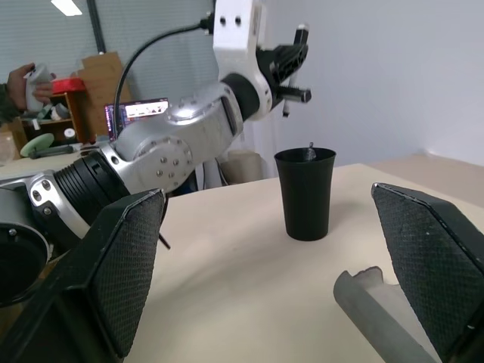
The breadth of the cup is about 6.7 centimetres.
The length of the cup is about 13.4 centimetres.
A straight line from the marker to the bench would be 28.8 centimetres long.
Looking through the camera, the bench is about 33.0 centimetres away.
